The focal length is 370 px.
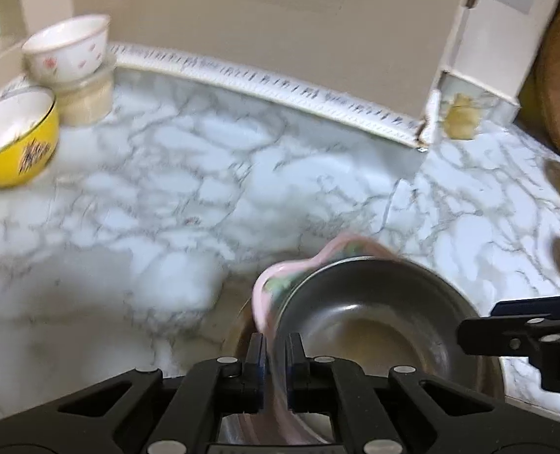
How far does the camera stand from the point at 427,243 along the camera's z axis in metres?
0.343

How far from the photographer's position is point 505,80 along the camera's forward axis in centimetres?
46.6

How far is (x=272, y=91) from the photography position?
1.257ft

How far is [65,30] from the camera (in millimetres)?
363

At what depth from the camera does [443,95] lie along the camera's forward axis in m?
0.521

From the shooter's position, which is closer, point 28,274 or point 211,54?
point 28,274

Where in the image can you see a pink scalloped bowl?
(280, 271)

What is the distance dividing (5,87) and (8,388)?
0.371 metres

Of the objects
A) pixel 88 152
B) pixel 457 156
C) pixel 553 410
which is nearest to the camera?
pixel 553 410

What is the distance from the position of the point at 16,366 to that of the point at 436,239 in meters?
0.403

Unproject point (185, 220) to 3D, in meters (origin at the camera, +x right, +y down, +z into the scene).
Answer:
(-0.087, -0.007, 0.333)

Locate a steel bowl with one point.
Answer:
(372,315)

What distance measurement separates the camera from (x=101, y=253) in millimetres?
303

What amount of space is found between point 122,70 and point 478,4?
0.507 meters

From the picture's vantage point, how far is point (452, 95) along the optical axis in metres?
0.517

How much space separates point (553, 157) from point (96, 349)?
695 mm

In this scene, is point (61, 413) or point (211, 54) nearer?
point (61, 413)

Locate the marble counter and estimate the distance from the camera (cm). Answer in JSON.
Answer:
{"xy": [162, 182], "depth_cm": 36.2}

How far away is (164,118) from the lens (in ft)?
1.418

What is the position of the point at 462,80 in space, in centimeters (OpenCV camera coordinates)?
(28.4, -23.4, 49.3)
